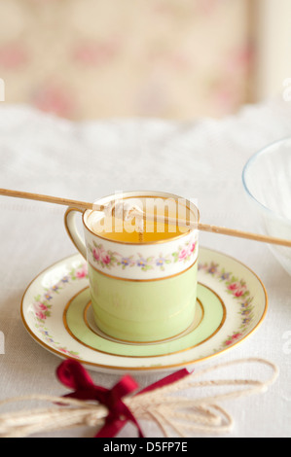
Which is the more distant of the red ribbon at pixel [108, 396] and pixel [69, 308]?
pixel [69, 308]

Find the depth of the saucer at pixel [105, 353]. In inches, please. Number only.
15.0

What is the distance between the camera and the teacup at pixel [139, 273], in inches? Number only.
14.9

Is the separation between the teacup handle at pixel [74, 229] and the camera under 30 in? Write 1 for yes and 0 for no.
1

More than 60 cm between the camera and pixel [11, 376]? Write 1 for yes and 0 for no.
0

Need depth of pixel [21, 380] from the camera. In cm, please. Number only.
38.0

